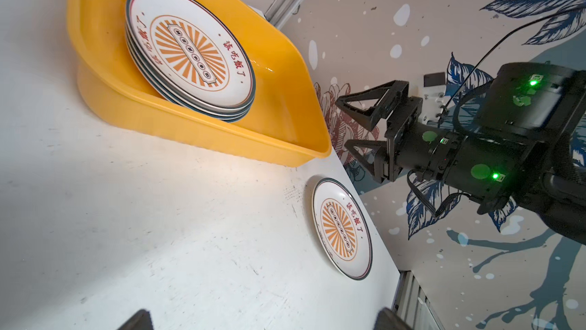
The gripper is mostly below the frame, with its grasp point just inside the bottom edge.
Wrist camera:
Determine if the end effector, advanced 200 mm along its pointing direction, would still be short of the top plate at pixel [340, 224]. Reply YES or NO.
YES

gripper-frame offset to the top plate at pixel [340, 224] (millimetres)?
You'd move 157 mm to the right, 175 mm down and 310 mm forward.

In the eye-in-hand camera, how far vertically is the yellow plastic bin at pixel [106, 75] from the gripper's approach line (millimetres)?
Move 79 mm up.

